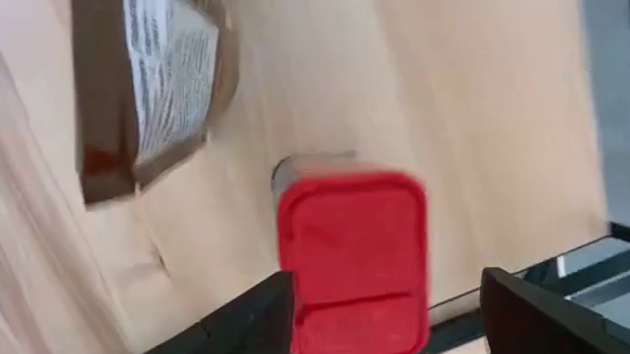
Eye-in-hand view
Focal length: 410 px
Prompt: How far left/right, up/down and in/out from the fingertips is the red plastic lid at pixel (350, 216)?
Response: 1.1 centimeters to the left; 1.4 centimeters up; 1.6 centimeters forward.

